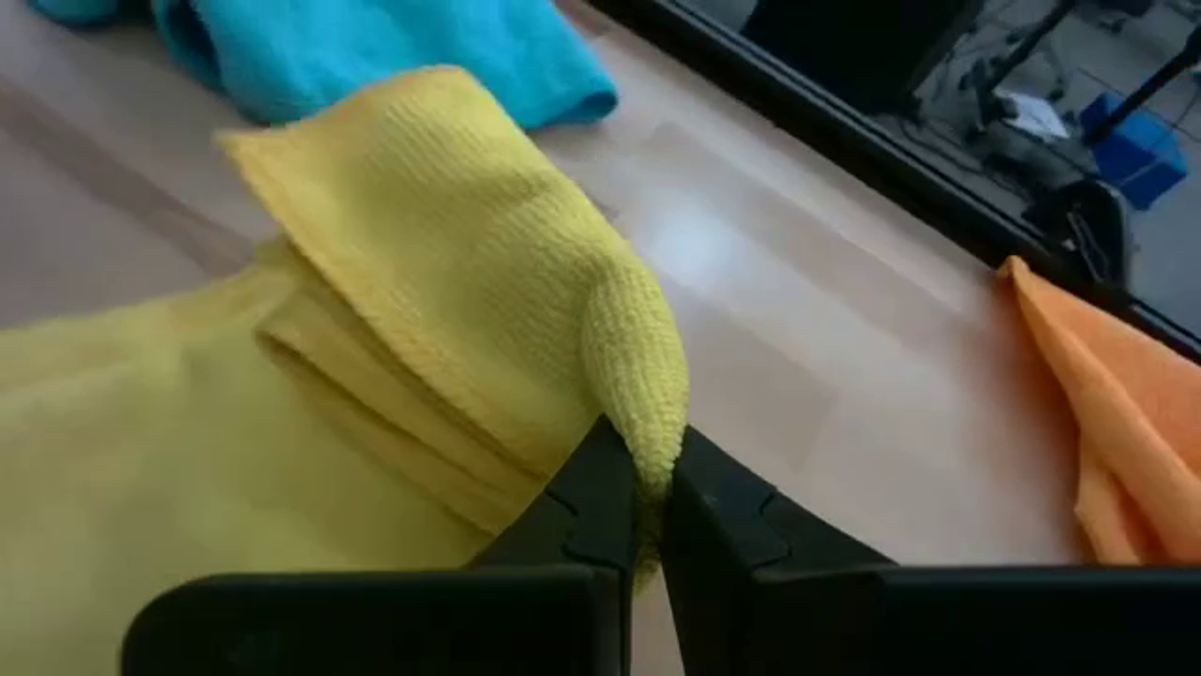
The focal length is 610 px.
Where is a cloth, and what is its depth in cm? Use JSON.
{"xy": [286, 53], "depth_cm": 18.4}
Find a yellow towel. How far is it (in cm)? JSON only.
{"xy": [319, 415], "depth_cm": 13.5}
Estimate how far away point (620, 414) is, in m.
0.093
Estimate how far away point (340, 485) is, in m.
0.129
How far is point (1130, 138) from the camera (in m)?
2.777
